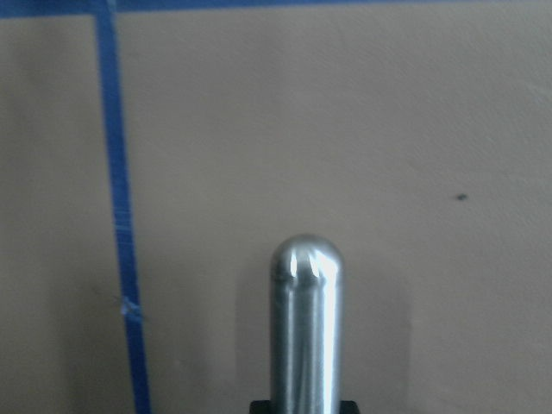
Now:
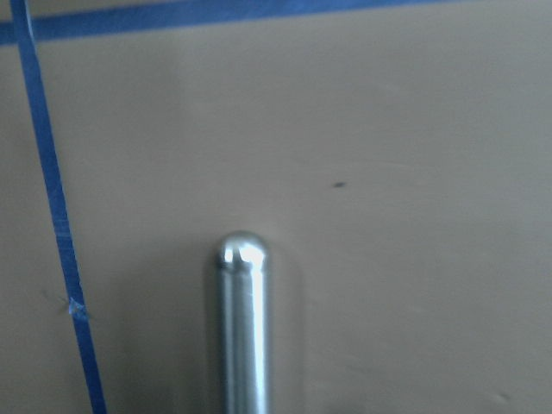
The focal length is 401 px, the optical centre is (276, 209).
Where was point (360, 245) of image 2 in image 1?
[472, 267]
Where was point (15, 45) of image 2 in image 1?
[92, 14]
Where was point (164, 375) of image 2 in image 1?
[221, 388]
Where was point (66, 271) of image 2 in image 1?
[123, 268]
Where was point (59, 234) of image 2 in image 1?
[119, 227]
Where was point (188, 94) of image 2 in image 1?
[289, 82]
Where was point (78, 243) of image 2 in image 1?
[140, 239]
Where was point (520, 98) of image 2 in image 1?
out of view
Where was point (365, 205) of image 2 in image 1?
[485, 223]
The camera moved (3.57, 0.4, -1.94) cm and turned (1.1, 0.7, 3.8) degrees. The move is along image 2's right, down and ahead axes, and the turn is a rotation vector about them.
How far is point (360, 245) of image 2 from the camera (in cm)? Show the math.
Same point in image 1: (472, 267)
Lens distortion: small
Without the rotation = (472, 267) rotated by (-1.1, -0.7, -3.8) degrees = (470, 262)
Parallax in x = 470 - 360 = 110 px
Pixels from centre = 470 - 276 = 194 px
Depth = (focal length * move right - pixels from centre * move ahead) / parallax = (401 * 3.57 - 194 * (-1.94)) / 110 = (1431.57 - (-376.36)) / 110 = 1807.93 / 110 = 16.4 cm
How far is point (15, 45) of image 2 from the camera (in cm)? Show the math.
Same point in image 1: (92, 14)
Lens distortion: small
Without the rotation = (92, 14) rotated by (-1.1, -0.7, -3.8) degrees = (75, 35)
Parallax in x = 75 - 15 = 60 px
Pixels from centre = 75 - 276 = -201 px
Depth = (focal length * move right - pixels from centre * move ahead) / parallax = (401 * 3.57 - (-201) * (-1.94)) / 60 = (1431.57 - 389.94) / 60 = 1041.63 / 60 = 17.4 cm
